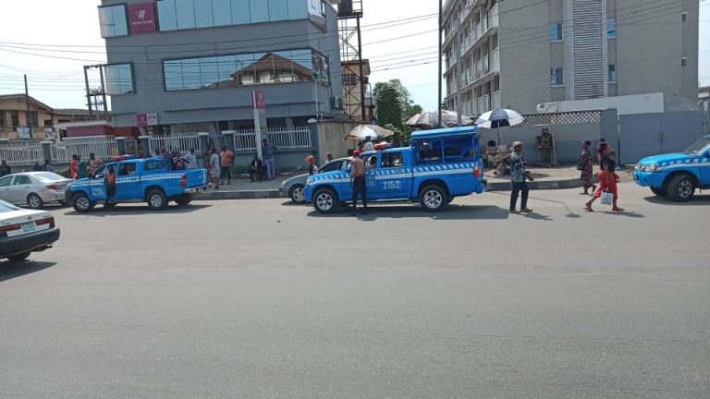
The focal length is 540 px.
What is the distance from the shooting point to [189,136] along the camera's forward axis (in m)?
25.2

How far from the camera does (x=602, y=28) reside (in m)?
31.4

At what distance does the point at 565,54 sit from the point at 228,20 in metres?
19.8

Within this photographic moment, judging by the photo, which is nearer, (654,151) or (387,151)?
(387,151)

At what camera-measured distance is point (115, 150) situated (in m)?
26.2

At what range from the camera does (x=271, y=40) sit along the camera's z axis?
2911 centimetres

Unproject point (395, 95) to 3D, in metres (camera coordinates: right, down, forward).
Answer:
(4.88, -12.62, 65.06)

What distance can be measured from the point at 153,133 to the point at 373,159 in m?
23.6

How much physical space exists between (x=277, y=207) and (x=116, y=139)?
14.2m

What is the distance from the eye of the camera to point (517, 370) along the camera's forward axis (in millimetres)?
4039

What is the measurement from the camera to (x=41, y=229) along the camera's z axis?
876 cm

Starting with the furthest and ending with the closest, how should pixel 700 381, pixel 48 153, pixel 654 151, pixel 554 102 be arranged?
pixel 554 102 > pixel 48 153 > pixel 654 151 > pixel 700 381

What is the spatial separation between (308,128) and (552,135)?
10585 millimetres

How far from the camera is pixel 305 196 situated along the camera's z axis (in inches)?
549

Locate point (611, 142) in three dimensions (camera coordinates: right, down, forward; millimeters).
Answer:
(10380, -2300, 21688)

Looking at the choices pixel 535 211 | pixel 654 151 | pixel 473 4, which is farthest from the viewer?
pixel 473 4

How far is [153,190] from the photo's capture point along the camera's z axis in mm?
16094

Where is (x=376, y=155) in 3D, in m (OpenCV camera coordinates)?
(0.54, -1.10, 13.44)

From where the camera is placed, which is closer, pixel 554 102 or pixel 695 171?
pixel 695 171

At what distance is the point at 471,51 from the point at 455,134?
118 feet

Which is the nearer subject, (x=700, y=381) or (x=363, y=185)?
(x=700, y=381)

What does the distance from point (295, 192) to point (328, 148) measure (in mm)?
10961

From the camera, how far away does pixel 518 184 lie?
12344mm
